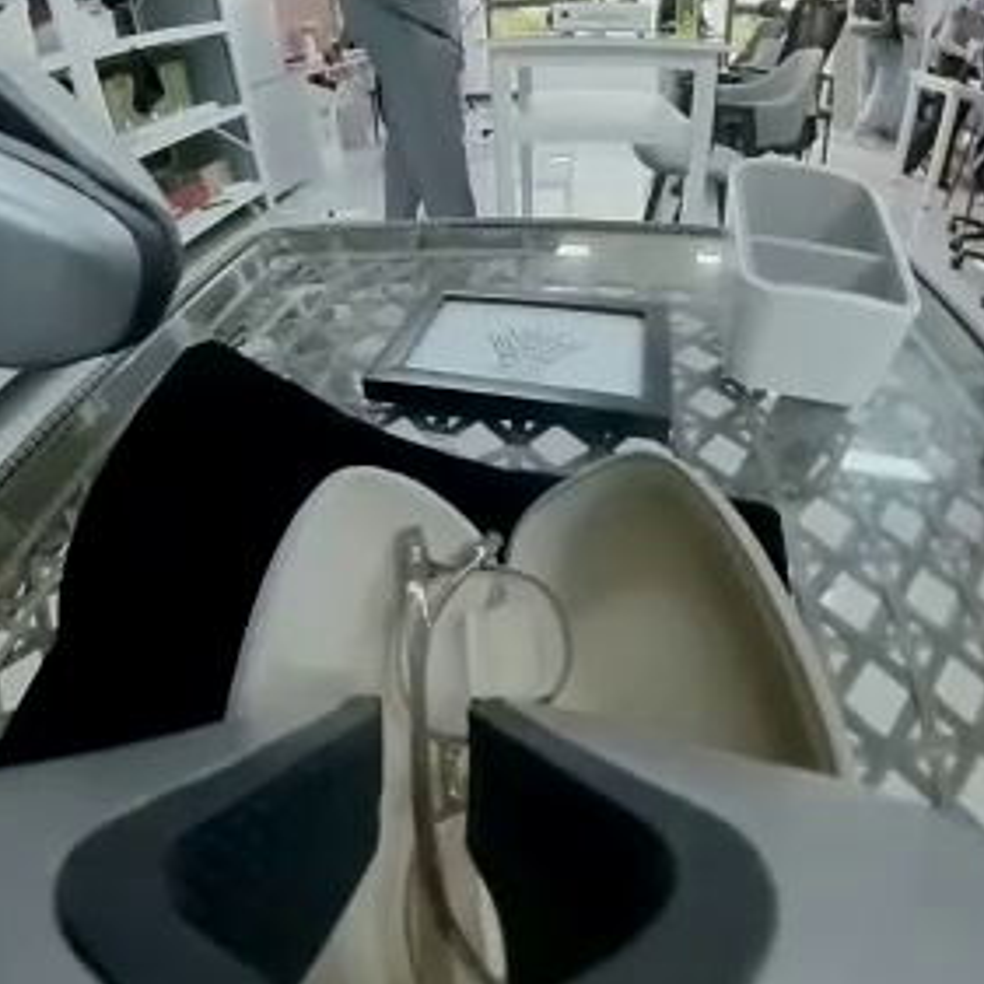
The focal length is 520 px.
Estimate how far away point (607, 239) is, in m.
0.408
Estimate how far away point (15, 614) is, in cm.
21.6
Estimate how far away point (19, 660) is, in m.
0.198
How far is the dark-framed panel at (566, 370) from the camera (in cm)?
27.1
